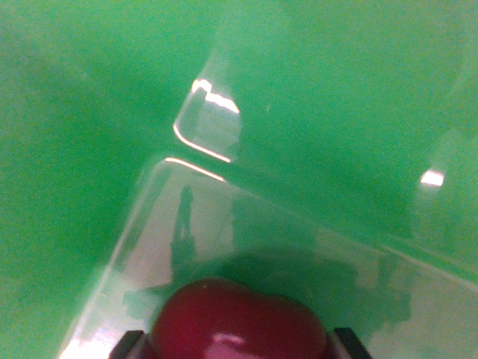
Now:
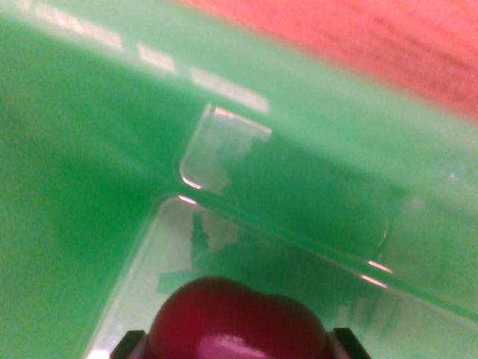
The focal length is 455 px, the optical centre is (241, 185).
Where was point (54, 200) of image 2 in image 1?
[5, 138]
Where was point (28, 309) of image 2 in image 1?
out of view
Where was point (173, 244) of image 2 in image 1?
[168, 216]
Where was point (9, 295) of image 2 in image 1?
out of view
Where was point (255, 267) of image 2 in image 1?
[267, 243]
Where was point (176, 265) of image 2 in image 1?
[171, 241]
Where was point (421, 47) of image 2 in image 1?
out of view
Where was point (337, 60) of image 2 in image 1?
out of view
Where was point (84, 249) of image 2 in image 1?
[53, 214]
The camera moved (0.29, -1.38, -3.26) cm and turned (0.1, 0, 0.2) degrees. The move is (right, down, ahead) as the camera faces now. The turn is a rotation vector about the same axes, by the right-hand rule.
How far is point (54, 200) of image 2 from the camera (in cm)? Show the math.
Same point in image 1: (5, 138)
Lens distortion: small
Without the rotation = (5, 138) rotated by (-0.1, 0, -0.2) degrees = (5, 140)
Disparity in y = 140 − 200 = -60 px
Pixels from centre = 140 − 185 = -45 px
Depth = (focal length × move down − pixels from centre × move ahead) / disparity = (455 × (-1.38) − (-45) × (-3.26)) / (-60) = (-627.9 − 146.7) / (-60) = -774.6 / (-60) = 12.9 cm
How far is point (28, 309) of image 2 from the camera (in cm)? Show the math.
Same point in image 1: out of view, so can't triangulate
Estimated depth ≈ 14.0 cm
